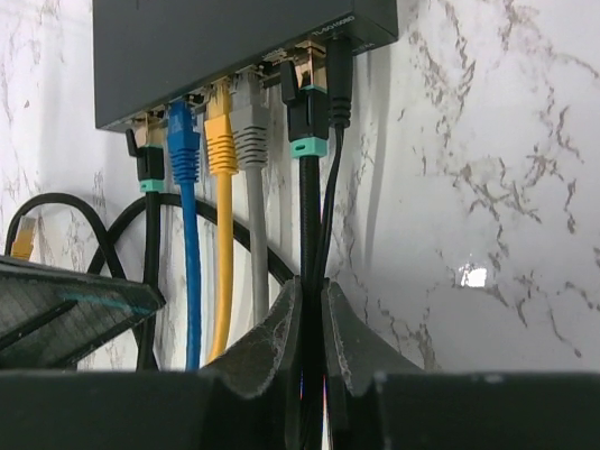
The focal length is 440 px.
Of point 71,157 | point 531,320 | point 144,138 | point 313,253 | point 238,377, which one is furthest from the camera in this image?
point 71,157

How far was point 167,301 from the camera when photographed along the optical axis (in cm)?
22.4

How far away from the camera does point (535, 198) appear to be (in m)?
0.11

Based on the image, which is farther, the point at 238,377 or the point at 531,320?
the point at 531,320

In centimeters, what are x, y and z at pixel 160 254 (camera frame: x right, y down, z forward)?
(-7.1, 1.5, 22.9)

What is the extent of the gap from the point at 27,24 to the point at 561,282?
0.43m

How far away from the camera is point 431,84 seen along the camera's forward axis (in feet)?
0.42

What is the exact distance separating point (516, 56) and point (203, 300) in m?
0.16

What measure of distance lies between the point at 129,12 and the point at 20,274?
4.85 inches

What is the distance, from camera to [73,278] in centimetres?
19.4

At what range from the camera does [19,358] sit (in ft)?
0.62

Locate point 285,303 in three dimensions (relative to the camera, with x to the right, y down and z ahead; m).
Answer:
(-0.004, 0.022, 0.121)

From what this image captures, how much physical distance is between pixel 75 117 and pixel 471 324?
29.0cm

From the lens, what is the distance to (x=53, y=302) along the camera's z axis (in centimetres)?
19.1

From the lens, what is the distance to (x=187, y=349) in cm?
19.0

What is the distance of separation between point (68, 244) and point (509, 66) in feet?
0.97

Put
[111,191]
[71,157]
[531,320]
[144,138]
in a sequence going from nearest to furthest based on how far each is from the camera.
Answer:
1. [531,320]
2. [144,138]
3. [111,191]
4. [71,157]

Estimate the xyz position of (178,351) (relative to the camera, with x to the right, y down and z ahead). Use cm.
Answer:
(-5.9, 6.2, 21.7)

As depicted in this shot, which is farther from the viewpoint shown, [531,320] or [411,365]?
[531,320]

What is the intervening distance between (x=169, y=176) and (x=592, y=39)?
0.18m

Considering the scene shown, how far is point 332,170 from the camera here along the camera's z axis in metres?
0.14

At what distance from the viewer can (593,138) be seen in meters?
0.10

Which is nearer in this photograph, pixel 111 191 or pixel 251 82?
pixel 251 82
